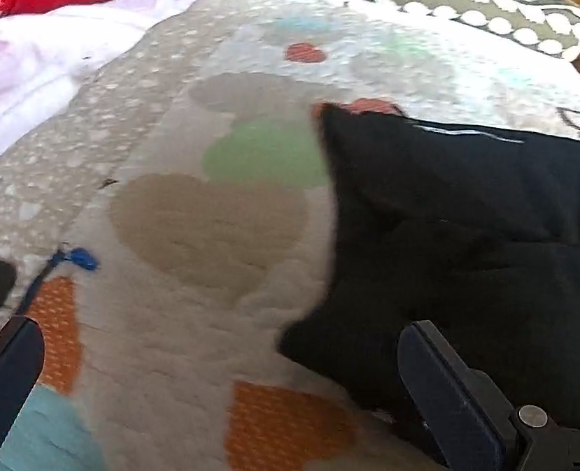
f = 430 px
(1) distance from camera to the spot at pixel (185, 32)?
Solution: 18.3 in.
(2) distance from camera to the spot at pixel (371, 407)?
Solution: 7.7 in.
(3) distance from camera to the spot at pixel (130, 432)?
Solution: 6.8 in.
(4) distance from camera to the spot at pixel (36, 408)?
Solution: 6.6 in.
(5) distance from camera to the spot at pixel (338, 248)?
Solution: 10.6 in.
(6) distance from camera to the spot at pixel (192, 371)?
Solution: 8.0 in.
